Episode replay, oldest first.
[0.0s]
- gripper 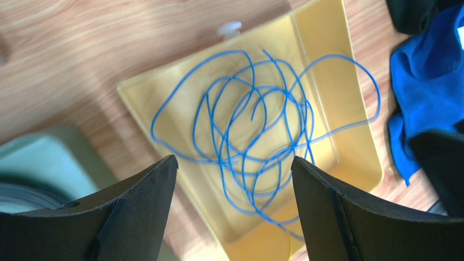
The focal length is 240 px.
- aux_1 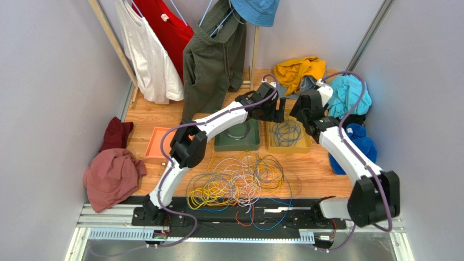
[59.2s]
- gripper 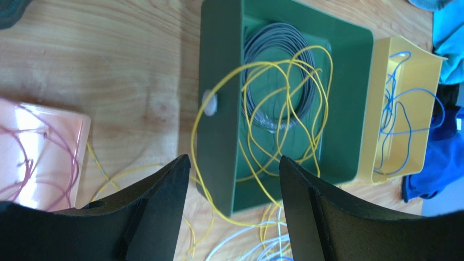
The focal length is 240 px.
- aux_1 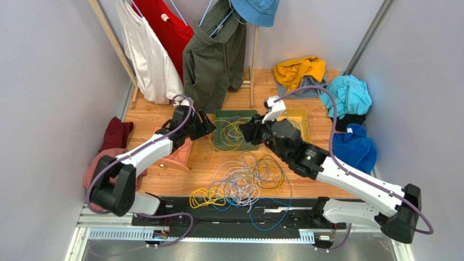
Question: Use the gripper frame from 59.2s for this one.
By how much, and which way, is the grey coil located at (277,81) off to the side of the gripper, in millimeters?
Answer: 50 millimeters right, approximately.

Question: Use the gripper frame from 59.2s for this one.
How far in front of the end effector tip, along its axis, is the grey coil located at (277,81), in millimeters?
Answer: Something like 145 millimeters.

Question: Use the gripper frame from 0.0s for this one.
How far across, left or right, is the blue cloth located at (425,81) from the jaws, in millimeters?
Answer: 250 millimeters right.

